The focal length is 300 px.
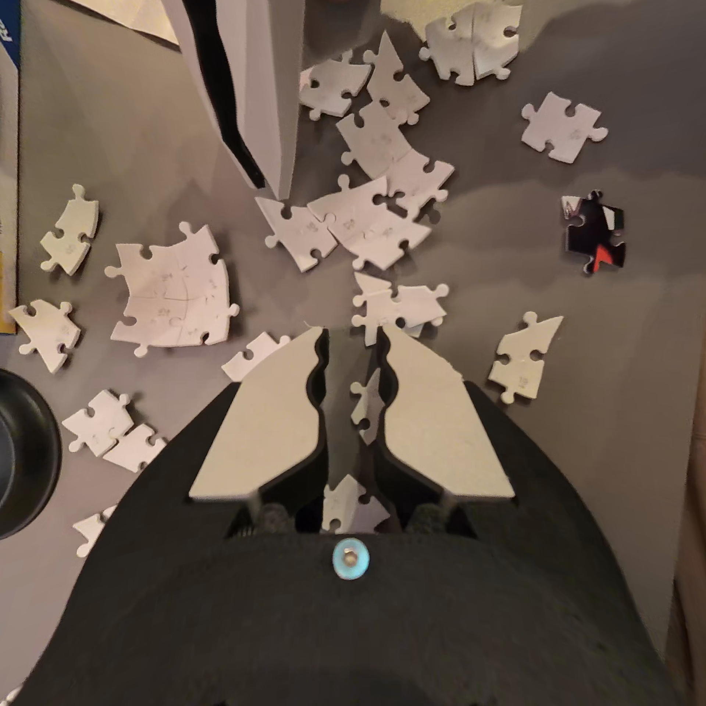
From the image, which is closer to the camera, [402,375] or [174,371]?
[402,375]

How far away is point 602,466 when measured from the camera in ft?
0.459

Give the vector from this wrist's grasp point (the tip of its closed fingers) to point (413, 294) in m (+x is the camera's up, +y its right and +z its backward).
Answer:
(0.018, 0.030, -0.002)

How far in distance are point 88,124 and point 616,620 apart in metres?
0.271

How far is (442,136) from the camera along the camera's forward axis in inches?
5.85

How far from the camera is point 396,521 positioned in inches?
5.68

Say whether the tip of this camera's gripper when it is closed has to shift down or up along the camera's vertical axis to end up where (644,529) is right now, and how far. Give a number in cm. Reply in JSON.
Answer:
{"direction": "down", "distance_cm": 9.2}

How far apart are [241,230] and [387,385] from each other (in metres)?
0.115

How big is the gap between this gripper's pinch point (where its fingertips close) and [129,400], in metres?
0.121

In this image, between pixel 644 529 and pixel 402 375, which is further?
pixel 644 529

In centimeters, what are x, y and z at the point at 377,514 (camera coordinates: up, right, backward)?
(-7.9, 1.2, -14.4)

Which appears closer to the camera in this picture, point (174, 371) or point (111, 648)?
point (111, 648)

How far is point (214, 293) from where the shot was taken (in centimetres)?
14.9

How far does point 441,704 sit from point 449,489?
32 millimetres

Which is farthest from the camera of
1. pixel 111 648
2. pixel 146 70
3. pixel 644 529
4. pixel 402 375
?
pixel 146 70

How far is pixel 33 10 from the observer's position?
0.163 metres

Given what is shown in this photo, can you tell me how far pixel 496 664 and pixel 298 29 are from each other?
0.144 metres

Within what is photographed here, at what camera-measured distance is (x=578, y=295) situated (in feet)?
0.469

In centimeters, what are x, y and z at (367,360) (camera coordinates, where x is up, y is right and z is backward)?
(-0.4, 0.7, -14.8)

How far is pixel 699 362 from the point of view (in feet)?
0.455

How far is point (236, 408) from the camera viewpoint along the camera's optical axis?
83mm

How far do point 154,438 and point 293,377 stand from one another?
0.108m

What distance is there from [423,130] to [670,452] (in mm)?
195

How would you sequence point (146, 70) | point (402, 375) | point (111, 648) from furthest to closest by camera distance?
point (146, 70)
point (402, 375)
point (111, 648)

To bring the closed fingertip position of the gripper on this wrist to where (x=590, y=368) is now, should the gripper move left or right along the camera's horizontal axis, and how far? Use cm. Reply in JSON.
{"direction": "right", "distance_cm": 11.3}

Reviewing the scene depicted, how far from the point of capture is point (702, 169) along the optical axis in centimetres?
14.1

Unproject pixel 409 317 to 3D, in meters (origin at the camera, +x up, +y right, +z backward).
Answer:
(0.017, 0.027, -0.145)
